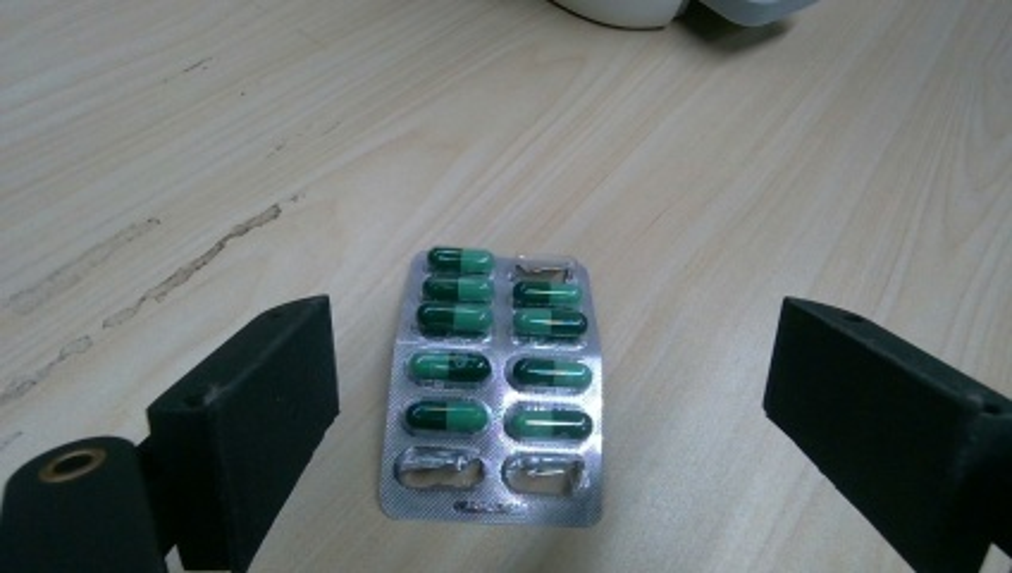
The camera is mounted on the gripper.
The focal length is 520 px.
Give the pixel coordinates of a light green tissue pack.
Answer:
No light green tissue pack in view
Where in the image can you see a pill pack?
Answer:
x=497, y=383
